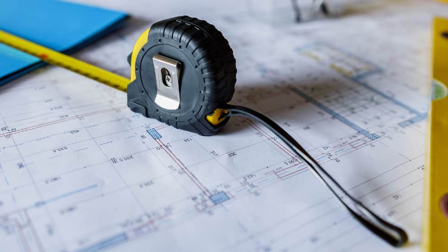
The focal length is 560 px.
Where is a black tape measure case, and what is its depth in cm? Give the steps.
Pixel: (182, 74)
Edge pixels: (175, 17), (189, 131)
Size in pixels = √((189 - 175)² + (131 - 17)²) = 115 px
Actual size ≈ 7.9 cm
Depth = focal length · actual size / size in pixels = 560 · 7.9 / 115 = 38.5 cm
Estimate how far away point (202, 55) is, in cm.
37.2
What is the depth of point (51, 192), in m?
0.353
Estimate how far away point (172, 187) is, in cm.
36.3
